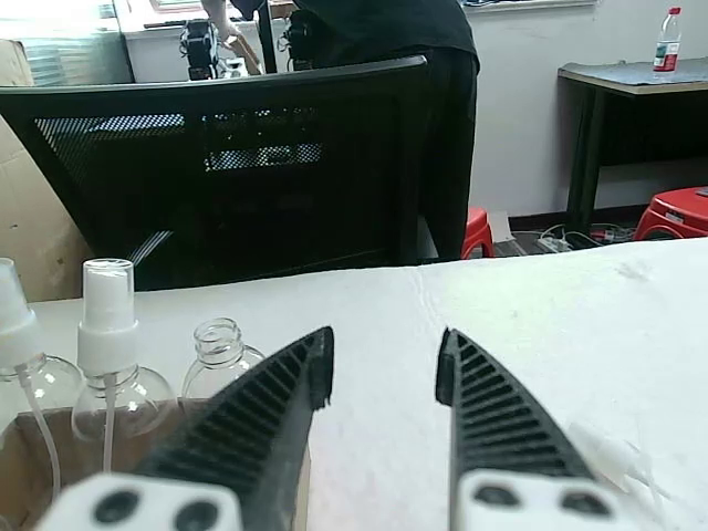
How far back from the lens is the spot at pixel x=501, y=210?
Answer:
87.1 inches.
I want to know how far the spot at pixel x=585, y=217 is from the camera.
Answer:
79.2 inches.
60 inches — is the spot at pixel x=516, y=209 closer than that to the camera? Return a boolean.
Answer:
False
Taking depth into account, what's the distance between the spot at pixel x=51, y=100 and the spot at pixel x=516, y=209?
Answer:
76.9 inches.
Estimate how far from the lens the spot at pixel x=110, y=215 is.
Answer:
25.9 inches.
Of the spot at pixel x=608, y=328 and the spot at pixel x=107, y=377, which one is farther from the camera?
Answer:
The spot at pixel x=608, y=328.
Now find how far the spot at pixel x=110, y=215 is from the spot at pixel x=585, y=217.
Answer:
73.0 inches.
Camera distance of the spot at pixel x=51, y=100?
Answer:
22.8 inches.
